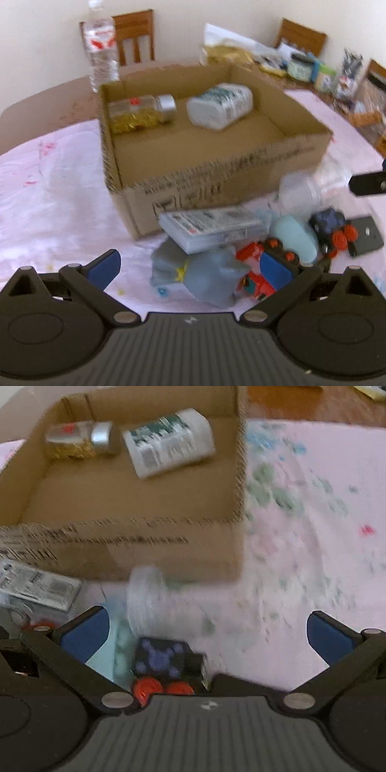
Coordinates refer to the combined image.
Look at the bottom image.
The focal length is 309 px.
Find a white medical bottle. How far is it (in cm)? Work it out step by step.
Pixel: (169, 446)
Edges: (130, 456), (211, 428)
Size in the image = √((211 - 130)² + (456 - 428)²) = 86 px
True size ≈ 8.4 cm
Depth = focal length × true size / size in the image = 309 × 8.4 / 86 = 30.2 cm
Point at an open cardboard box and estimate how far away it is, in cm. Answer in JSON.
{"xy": [104, 542], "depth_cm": 21.3}
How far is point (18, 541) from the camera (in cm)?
22.1
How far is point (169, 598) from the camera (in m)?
0.252
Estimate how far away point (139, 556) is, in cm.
22.4
